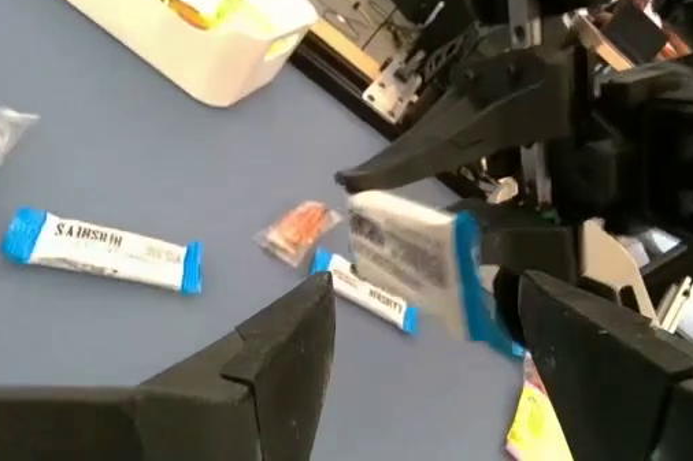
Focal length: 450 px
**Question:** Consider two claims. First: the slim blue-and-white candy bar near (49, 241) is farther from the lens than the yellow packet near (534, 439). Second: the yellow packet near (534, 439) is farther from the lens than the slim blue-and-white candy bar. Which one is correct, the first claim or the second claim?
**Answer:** the second claim

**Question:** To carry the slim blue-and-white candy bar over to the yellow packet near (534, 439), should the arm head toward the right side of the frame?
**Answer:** yes

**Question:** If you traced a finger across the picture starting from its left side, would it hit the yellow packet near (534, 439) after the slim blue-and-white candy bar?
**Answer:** yes

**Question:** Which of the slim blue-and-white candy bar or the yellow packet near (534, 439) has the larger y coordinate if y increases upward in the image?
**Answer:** the slim blue-and-white candy bar

